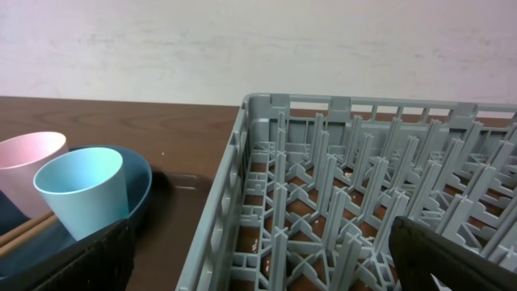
fingertips—the brown tray near (166, 230) distance, in inches? Just the number. 9.5
What is the Euclidean distance from the gripper fingertips to the light blue cup near (79, 182), in inches? Just the number. 10.6
